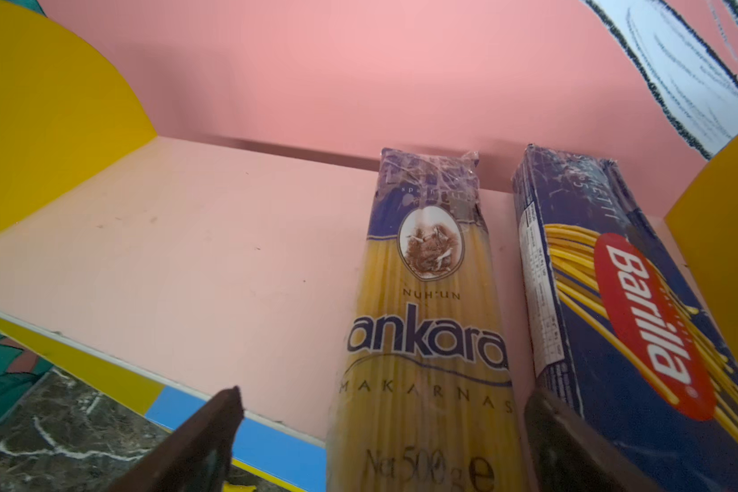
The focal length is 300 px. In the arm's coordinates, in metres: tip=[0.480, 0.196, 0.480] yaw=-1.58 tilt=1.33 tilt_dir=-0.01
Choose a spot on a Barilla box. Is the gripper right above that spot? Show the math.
Barilla box: pixel (633, 357)
Where the gripper would land: (385, 429)
Error right in the image ~ 0.094 m
Error up in the image ~ 0.018 m
Image right, in the arm's axes = (cos(yaw), sin(yaw)) = (cos(-1.58), sin(-1.58)) = (-0.009, -1.000)
Image up, in the arm's axes = (-sin(yaw), cos(yaw)) = (1.000, -0.009)
Move = error right * image right + error up * image up = 0.094 * (-0.009, -1.000) + 0.018 * (1.000, -0.009) = (0.017, -0.094) m
New position = tip + move = (0.480, 0.196) + (0.017, -0.094) = (0.497, 0.102) m
Length of the move = sqrt(0.017**2 + (-0.094)**2) = 0.096 m
Lined up (within 0.02 m)? 0.096 >= 0.02, so no
